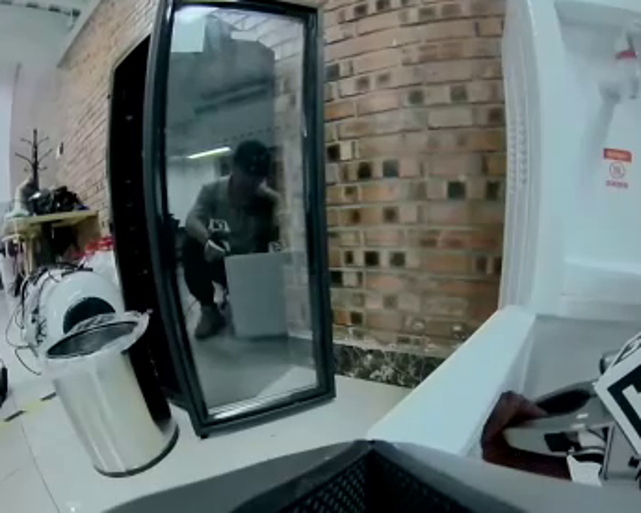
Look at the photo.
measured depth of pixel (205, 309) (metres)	0.607
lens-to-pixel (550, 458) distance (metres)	0.160
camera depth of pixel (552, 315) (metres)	0.227
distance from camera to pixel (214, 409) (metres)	0.613
